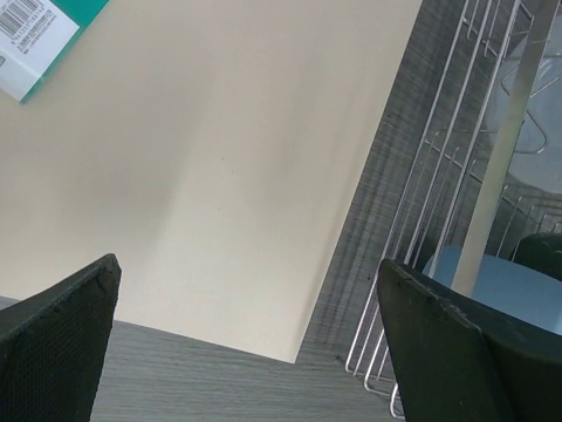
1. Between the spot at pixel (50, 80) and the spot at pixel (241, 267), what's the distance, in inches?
6.2 in
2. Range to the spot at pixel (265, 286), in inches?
12.4 in
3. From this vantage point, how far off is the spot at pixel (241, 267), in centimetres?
30.5 cm
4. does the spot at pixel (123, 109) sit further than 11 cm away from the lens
yes
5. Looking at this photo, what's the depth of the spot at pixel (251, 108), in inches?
11.7 in
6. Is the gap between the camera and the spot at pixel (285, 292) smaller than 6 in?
no
